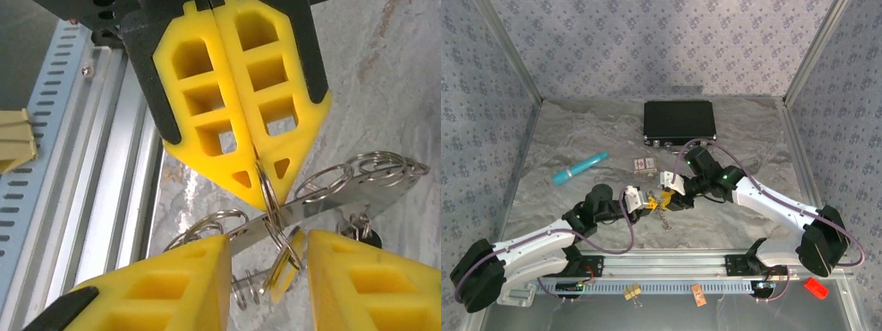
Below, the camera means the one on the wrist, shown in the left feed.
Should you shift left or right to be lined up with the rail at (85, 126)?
left
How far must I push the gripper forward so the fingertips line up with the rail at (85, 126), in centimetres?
20.7 centimetres
